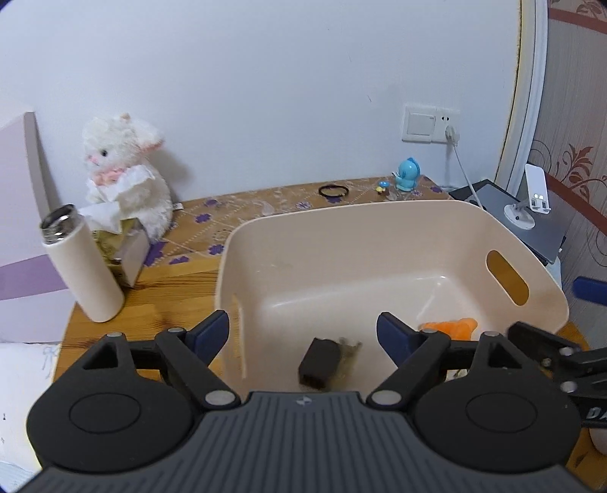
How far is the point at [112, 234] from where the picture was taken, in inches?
13.6 in

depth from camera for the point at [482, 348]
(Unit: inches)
3.1 in

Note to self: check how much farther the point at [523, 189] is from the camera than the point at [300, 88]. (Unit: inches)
8.5 in

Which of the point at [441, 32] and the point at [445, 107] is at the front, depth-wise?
The point at [441, 32]

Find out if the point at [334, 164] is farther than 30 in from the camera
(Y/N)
N

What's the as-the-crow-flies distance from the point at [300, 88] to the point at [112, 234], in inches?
16.3 in

